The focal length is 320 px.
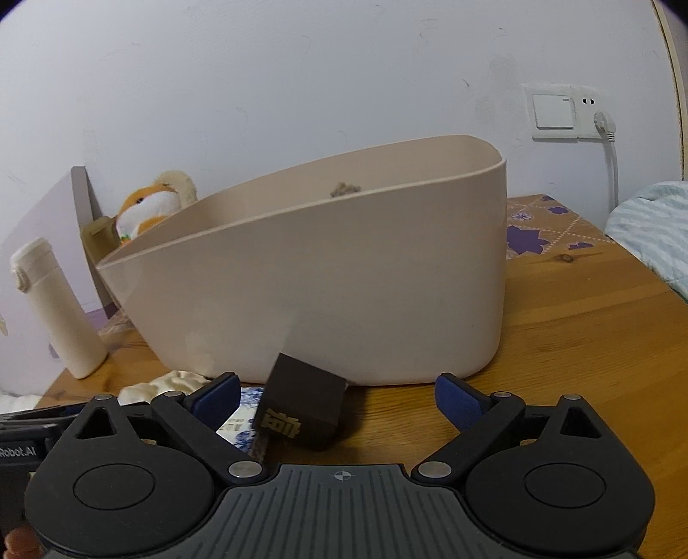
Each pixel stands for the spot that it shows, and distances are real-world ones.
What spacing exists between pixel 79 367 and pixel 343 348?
0.359m

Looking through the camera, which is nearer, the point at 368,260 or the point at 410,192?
the point at 410,192

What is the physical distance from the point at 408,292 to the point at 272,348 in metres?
0.086

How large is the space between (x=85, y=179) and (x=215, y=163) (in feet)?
1.057

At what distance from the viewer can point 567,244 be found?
0.896ft

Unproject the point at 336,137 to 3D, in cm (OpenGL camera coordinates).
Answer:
(-1.0, 23.7, -41.9)

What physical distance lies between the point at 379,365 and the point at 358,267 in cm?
6.3

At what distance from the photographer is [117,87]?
0.371m

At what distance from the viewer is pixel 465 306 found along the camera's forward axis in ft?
0.457

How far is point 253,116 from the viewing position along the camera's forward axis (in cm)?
40.8

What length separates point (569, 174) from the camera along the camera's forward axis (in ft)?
1.283

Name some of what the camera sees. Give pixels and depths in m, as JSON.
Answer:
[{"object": "dark brown box", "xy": [301, 409], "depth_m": 0.143}]

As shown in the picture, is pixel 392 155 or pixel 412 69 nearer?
pixel 392 155

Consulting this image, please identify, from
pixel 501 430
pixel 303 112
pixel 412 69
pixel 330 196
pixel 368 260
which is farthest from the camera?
pixel 303 112

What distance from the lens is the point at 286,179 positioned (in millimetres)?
325

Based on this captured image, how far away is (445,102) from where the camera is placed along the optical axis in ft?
1.222

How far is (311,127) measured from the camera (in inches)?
16.25

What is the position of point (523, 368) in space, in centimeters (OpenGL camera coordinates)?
(10.9, -4.0, -17.1)
